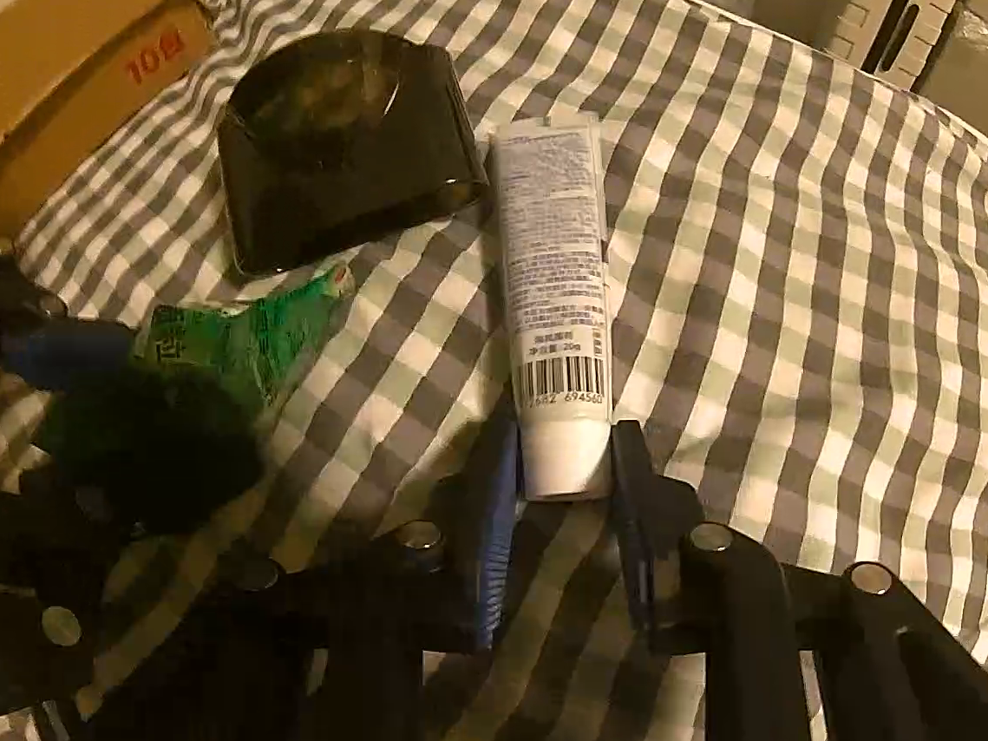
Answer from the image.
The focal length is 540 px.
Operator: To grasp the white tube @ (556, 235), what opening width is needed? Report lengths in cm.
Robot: roughly 2.4 centimetres
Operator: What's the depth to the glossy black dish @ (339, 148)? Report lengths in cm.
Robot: roughly 12.1 centimetres
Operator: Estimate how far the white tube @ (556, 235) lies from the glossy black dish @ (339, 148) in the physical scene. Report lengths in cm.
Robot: roughly 5.8 centimetres
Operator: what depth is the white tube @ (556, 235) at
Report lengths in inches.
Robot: roughly 5.0 inches
